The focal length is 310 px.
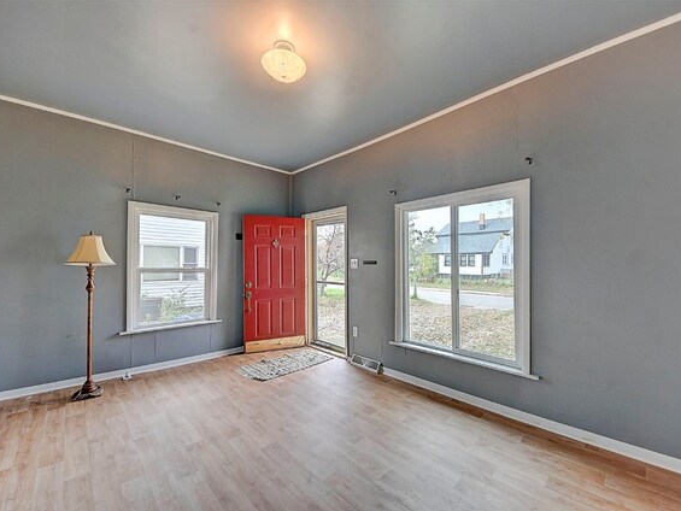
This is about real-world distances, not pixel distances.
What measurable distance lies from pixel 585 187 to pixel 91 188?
15.9 feet

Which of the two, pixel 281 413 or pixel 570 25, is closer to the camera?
pixel 570 25

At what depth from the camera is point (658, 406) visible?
1.94 m

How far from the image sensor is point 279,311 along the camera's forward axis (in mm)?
4844

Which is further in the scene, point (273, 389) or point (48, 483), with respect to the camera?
point (273, 389)

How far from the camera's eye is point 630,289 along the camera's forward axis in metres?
2.06

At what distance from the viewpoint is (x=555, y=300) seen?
2.40 meters

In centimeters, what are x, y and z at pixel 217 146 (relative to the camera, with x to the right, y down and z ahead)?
(-166, -148, 427)

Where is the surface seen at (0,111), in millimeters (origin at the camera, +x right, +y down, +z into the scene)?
(-3270, -1389, 3145)

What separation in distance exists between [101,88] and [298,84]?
5.91ft

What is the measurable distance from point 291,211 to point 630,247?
14.6 feet

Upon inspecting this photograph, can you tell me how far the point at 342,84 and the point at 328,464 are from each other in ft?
9.85

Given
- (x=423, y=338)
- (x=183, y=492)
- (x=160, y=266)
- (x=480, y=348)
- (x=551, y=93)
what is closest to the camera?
(x=183, y=492)

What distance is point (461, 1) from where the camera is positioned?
1833 millimetres

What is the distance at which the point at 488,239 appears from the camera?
2859 mm

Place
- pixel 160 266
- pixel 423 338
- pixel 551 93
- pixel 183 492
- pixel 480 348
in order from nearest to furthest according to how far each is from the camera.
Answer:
pixel 183 492, pixel 551 93, pixel 480 348, pixel 423 338, pixel 160 266

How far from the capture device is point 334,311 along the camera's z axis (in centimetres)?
480

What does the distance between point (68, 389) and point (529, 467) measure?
14.2 ft

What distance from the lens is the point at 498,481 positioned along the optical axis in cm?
185

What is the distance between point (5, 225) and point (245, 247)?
7.81 ft

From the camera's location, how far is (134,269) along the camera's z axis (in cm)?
383

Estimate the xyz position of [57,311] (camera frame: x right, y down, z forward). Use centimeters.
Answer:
(-296, 59, 339)

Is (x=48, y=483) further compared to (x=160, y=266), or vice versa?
(x=160, y=266)
